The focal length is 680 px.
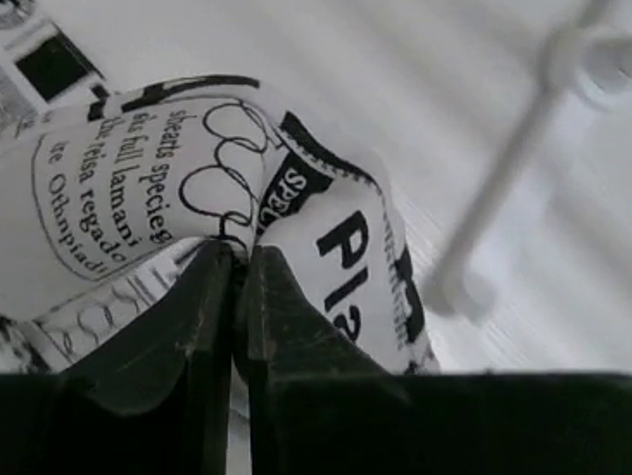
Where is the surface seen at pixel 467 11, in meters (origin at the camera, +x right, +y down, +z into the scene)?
(0.095, -0.143, 0.423)

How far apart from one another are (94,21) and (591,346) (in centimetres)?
36.4

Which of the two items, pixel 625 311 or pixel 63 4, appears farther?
pixel 625 311

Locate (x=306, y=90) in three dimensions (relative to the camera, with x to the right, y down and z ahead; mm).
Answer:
(-6, -87, 398)

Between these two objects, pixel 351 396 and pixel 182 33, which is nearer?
pixel 351 396

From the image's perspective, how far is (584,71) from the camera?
42.8 cm

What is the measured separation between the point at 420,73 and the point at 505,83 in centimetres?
5.7

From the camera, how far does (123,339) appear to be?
0.296ft

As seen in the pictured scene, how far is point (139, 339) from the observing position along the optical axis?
90 millimetres

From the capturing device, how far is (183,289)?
4.38 inches

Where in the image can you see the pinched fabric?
(163, 192)

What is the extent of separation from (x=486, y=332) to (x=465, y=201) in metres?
0.082

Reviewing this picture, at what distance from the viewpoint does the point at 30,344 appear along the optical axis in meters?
0.352

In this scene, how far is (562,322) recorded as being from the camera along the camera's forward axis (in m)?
0.441

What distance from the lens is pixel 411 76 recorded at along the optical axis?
414 mm

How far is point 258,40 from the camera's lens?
391 mm

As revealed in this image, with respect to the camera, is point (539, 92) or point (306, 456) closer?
point (306, 456)

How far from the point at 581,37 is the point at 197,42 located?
247mm
